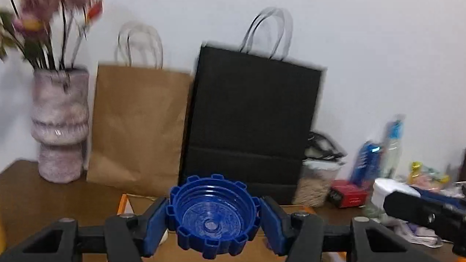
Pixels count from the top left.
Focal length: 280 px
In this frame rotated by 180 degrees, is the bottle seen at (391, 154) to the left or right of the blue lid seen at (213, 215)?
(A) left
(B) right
(A)
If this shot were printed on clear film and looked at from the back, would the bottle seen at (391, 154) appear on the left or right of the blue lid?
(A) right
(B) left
(B)
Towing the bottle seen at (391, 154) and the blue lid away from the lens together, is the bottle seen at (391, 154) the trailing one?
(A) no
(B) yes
(A)
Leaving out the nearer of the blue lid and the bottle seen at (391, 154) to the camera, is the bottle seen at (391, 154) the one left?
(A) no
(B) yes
(B)
